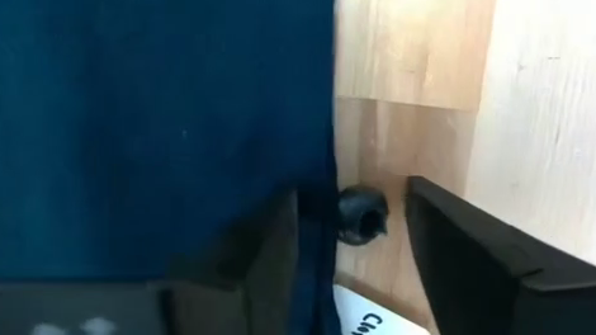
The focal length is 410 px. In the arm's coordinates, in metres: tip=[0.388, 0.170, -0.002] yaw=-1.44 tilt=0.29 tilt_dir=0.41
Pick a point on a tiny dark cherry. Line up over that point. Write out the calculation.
Tiny dark cherry: at (360, 213)
Spot straight below the gripper: (349, 196)
Error right in the picture ≈ 0.003 m
Error up in the picture ≈ -0.002 m
Picture right, in the arm's axes = (cos(yaw), sin(yaw)) = (cos(-1.44), sin(-1.44)) = (0.130, -0.991)
Picture up, in the arm's axes = (-sin(yaw), cos(yaw)) = (0.991, 0.130)
Move = error right × picture right + error up × picture up = 0.003 × (0.130, -0.991) + (-0.002) × (0.991, 0.130) = (-0.002, -0.003) m
Target = tip + move = (0.388, 0.170) + (-0.002, -0.003) = (0.386, 0.167) m
Length of the move = √((-0.002)² + (-0.003)²) = 0.004 m
Lined up already (within 0.02 m)? 0.004 < 0.02, so yes
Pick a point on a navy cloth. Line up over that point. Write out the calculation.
Navy cloth: at (118, 70)
Spot straight below the gripper: (349, 196)
Error right in the picture ≈ -0.059 m
Error up in the picture ≈ 0.034 m
Picture right, in the arm's axes = (cos(yaw), sin(yaw)) = (cos(-1.44), sin(-1.44)) = (0.130, -0.991)
Picture up, in the arm's axes = (-sin(yaw), cos(yaw)) = (0.991, 0.130)
Move = error right × picture right + error up × picture up = -0.059 × (0.130, -0.991) + 0.034 × (0.991, 0.130) = (0.026, 0.063) m
Target = tip + move = (0.388, 0.170) + (0.026, 0.063) = (0.414, 0.233) m
Length of the move = √(0.026² + 0.063²) = 0.068 m
Lined up already (within 0.02 m)? 0.068 ≥ 0.02, so no
